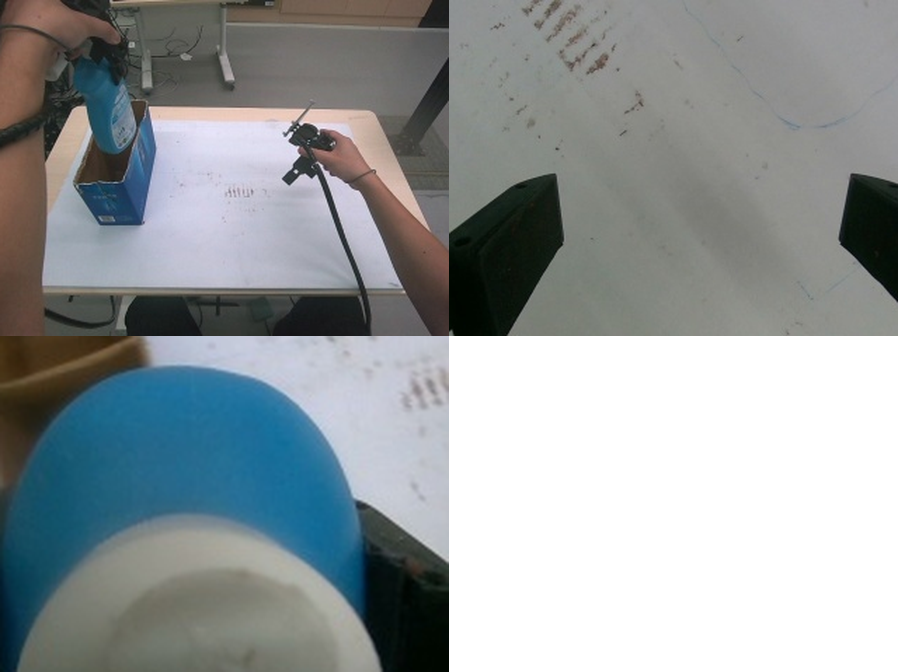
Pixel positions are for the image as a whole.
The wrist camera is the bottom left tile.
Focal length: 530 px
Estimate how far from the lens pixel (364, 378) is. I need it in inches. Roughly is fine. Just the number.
18
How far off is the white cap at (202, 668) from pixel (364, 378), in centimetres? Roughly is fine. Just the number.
44
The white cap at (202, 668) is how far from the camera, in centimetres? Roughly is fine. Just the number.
5
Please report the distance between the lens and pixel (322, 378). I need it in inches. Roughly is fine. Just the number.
18
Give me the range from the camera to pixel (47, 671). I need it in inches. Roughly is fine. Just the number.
2
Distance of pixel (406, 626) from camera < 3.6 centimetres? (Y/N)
N
